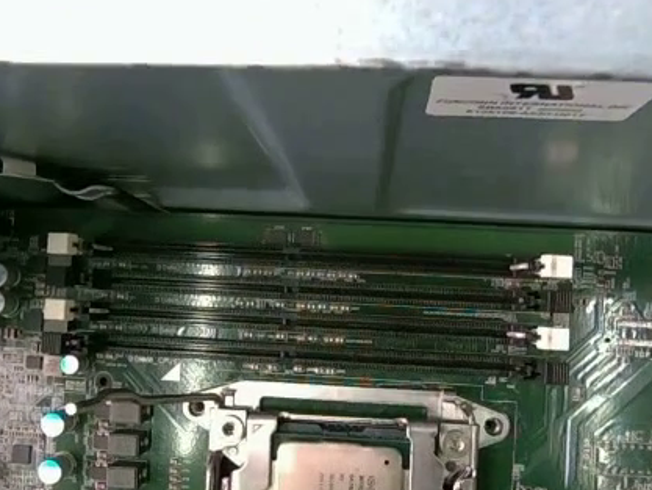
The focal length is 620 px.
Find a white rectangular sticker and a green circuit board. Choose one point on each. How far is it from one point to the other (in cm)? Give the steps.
White rectangular sticker: at (455, 94), depth: about 8.8 cm
Green circuit board: at (626, 471), depth: about 19.0 cm
Gap across the image: about 11.3 cm
Depth gap = 19.0 - 8.8 = 10.2 cm
Distance = sqrt(gap across the image^2 + depth gap^2) = sqrt(11.3^2 + 10.2^2) = 15.2 cm
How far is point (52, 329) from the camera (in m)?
0.187
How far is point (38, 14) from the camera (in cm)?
5.2
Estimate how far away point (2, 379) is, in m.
0.206
